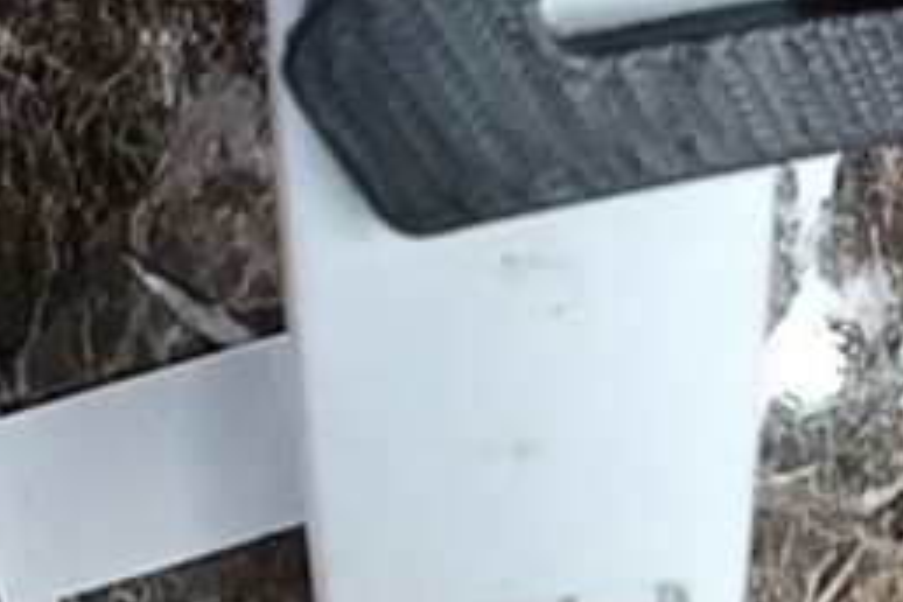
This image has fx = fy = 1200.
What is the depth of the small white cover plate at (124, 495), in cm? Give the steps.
True span ~ 2.4 cm
Opposite edges: (114, 383), (175, 566)
Span in the image = sqrt((175 - 114)**2 + (566 - 383)**2) = 193 px
Depth = focal length * true span / span in the image = 1200 * 2.4 / 193 = 14.9 cm
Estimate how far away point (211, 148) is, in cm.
14.4
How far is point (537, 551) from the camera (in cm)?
9.1
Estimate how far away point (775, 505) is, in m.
0.178
